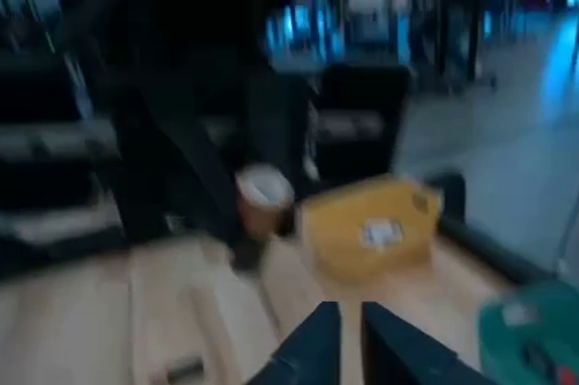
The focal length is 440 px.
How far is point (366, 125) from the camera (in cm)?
22.1
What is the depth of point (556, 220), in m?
2.20
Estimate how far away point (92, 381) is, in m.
0.41
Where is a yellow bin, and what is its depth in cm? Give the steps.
Pixel: (370, 221)
Edges: (312, 246), (441, 206)
Size in the image = sqrt((441 - 312)^2 + (246 - 206)^2) = 135 px
Real size: about 16.2 cm
Distance = focal length * real size / size in the image = 440 * 16.2 / 135 = 52.8 cm
